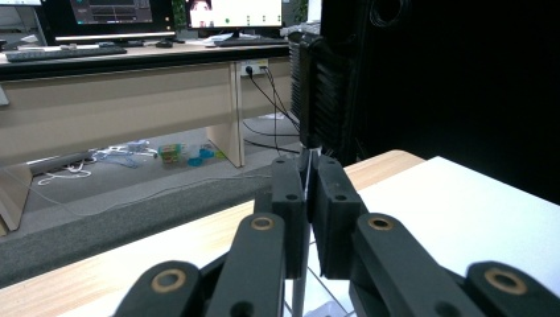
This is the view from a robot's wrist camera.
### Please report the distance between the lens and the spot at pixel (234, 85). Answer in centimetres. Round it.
Approx. 161 centimetres

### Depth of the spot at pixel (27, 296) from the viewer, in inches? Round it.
Approx. 13 inches

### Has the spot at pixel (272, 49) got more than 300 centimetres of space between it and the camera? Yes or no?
No

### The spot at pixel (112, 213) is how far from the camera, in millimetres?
Approx. 1484 millimetres

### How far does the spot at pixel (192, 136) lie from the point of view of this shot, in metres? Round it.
Approx. 2.29 metres

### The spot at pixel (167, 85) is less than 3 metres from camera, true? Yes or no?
Yes

